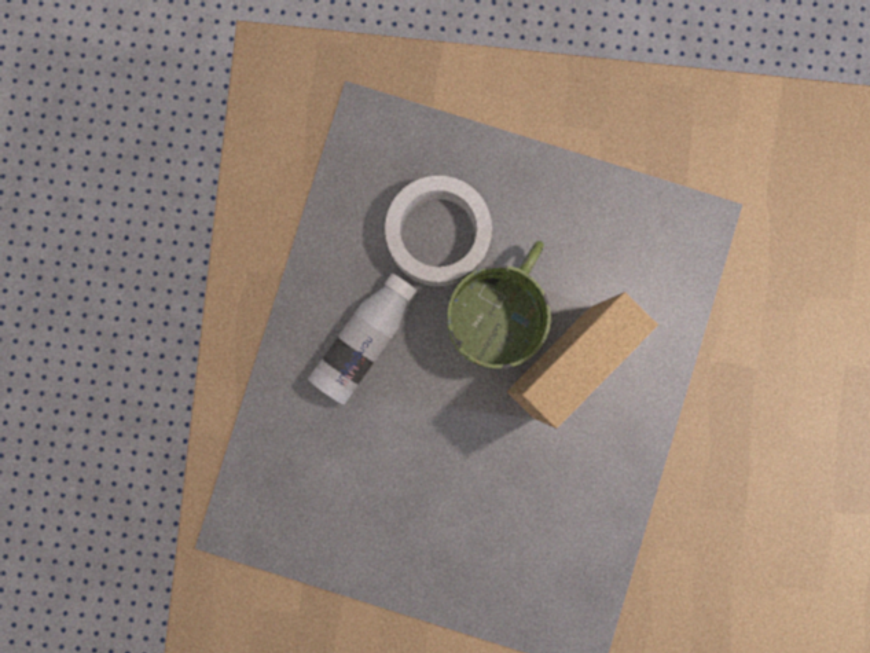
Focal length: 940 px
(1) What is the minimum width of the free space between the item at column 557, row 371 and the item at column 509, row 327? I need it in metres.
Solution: 0.012 m
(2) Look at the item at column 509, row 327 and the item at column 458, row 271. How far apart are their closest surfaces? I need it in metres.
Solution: 0.005 m
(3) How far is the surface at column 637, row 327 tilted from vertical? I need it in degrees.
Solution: 90 degrees
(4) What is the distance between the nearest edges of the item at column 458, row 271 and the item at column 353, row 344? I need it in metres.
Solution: 0.009 m
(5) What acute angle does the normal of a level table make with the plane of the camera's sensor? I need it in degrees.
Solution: 87 degrees
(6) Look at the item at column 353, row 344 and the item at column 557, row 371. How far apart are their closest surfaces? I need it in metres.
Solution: 0.127 m
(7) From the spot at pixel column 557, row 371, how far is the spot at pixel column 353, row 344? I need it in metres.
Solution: 0.223 m
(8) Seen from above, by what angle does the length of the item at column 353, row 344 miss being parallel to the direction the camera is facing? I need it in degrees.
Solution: 33 degrees
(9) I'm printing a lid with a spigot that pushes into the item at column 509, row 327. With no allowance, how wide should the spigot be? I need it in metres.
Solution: 0.091 m
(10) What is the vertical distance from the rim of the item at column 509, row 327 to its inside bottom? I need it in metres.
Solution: 0.087 m
